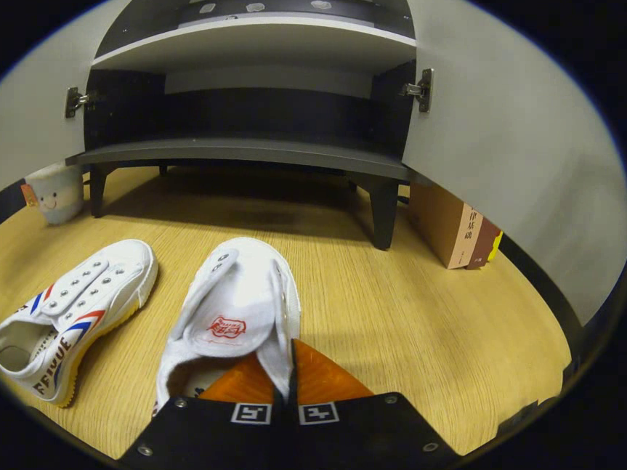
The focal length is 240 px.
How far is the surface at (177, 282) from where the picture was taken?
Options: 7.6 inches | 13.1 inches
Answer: 7.6 inches
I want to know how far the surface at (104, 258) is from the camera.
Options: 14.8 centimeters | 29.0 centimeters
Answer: 14.8 centimeters
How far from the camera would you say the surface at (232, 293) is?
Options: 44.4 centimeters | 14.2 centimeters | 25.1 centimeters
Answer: 14.2 centimeters
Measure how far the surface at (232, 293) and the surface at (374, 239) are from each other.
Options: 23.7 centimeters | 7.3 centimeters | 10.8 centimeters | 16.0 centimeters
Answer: 23.7 centimeters
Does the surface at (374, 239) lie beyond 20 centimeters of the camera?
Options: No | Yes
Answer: Yes
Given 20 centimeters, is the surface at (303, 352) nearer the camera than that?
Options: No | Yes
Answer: Yes
